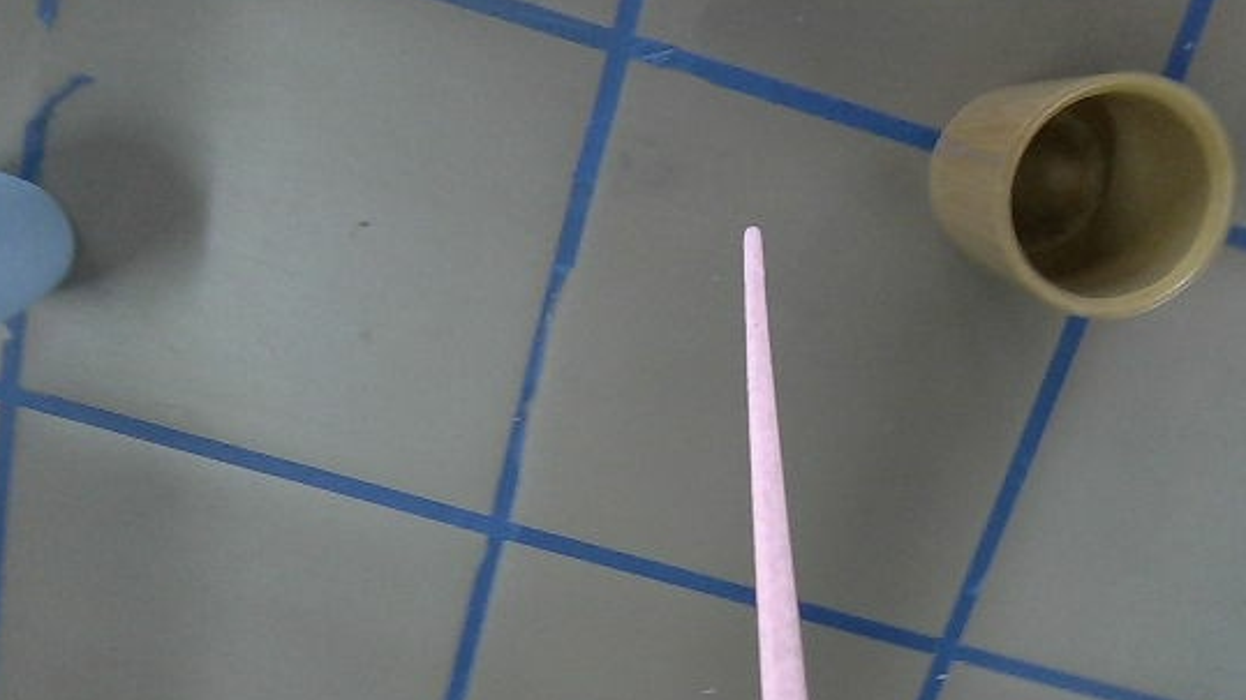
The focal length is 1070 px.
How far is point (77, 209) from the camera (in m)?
0.49
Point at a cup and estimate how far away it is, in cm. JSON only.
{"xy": [1087, 188], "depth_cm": 47.2}
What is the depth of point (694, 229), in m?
0.49
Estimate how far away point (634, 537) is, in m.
0.54
